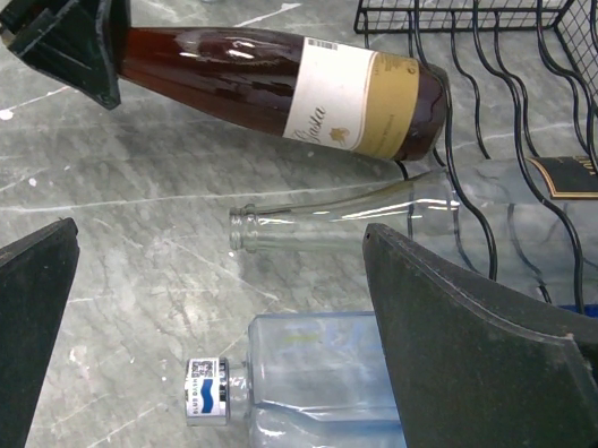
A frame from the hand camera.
* **side shift to align with the bottle at [313, 91]:** 5.8 centimeters right
